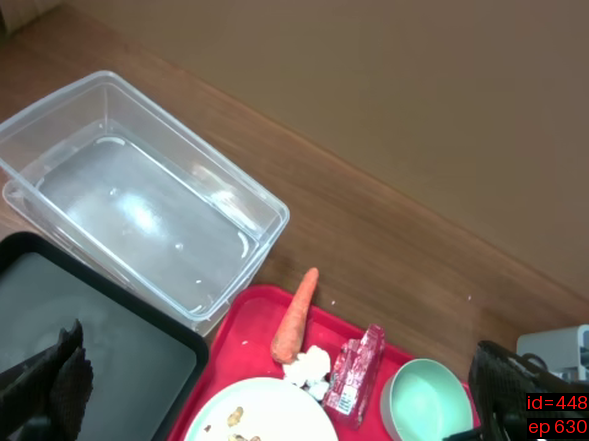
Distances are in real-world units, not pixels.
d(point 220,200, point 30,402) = 0.51 m.
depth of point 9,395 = 0.07 m.
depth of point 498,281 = 0.70 m.
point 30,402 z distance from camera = 0.07 m.
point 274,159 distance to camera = 0.67 m.
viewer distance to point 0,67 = 0.58 m.
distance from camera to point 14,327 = 0.43 m.
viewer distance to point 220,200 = 0.57 m.
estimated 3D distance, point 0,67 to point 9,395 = 0.69 m.
